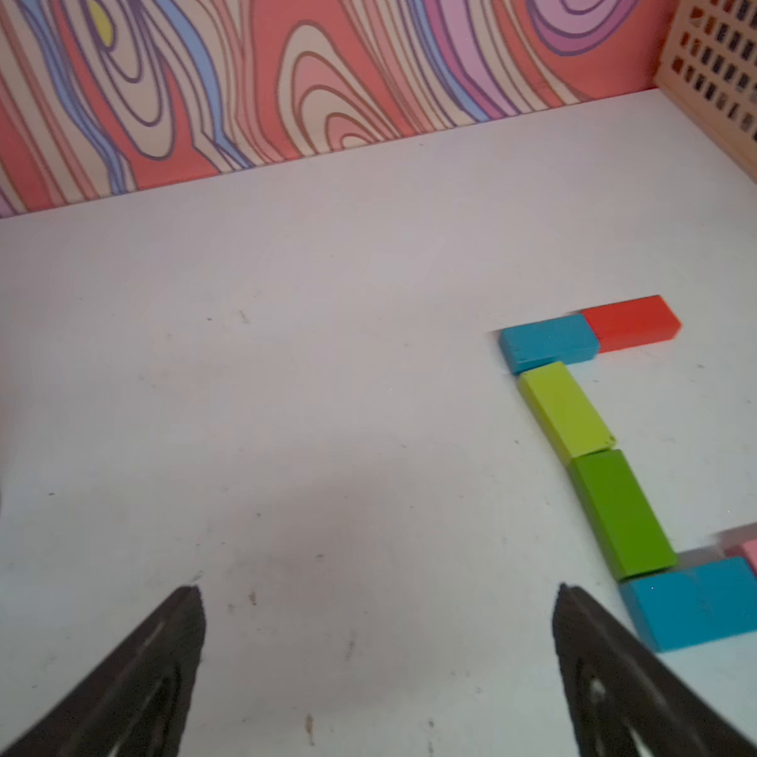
Measured left/right from the fingertips, the blue corner block near (698, 605) sits 6.0 in right.
Only counting the approach direction, the blue corner block near (698, 605) is forward of the fingertip plane by 2.7 in.
The remaining forward travel before the fingers are even with the orange end block near (639, 322) is 8.4 in.
Compared with the fingertips, the orange end block near (639, 322) sits off to the side by 7.2 in right.
